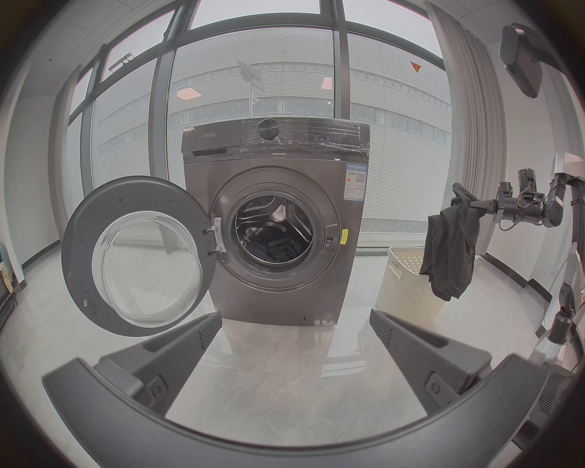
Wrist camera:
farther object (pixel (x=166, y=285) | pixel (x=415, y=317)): Pixel (x=415, y=317)
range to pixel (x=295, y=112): 0.968 metres
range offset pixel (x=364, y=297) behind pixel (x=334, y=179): 0.432 metres
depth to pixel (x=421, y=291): 0.529 metres
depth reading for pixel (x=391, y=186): 1.167 metres
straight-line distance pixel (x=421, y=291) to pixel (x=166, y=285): 0.926 metres
